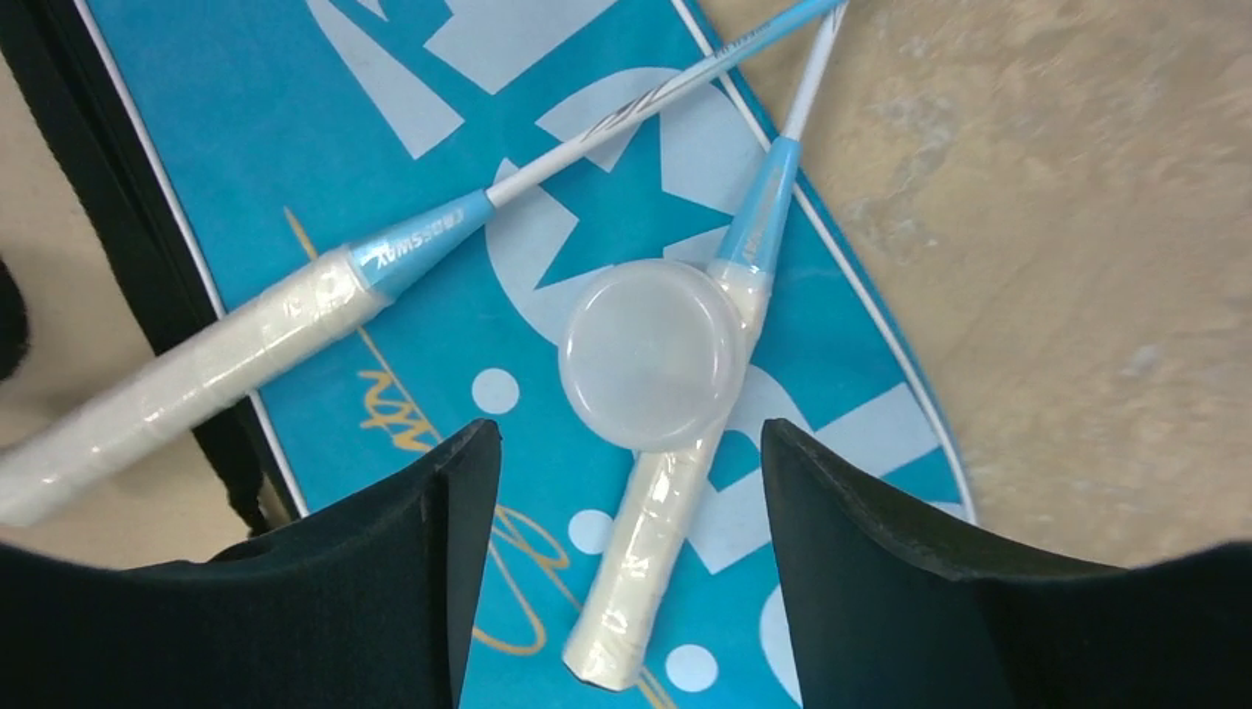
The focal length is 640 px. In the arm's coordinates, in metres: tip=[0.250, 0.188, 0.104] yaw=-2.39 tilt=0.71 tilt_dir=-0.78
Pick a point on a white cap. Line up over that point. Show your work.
White cap: pixel (654, 350)
Spot straight below the gripper: (640, 372)
Error right in the picture: about 0.005 m
Error up in the picture: about 0.007 m
Picture right, in the arm's axes = (cos(yaw), sin(yaw)) = (cos(-2.39), sin(-2.39)) = (-0.731, -0.683)
Picture up, in the arm's axes = (-sin(yaw), cos(yaw)) = (0.683, -0.731)
Move = error right * picture right + error up * picture up = 0.005 * (-0.731, -0.683) + 0.007 * (0.683, -0.731) = (0.001, -0.009) m
New position = tip + move = (0.250, 0.188) + (0.001, -0.009) = (0.251, 0.179) m
Distance to move = sqrt(0.001^2 + (-0.009)^2) = 0.009 m
Lined up already (within 0.02 m)? 0.009 < 0.02, so yes
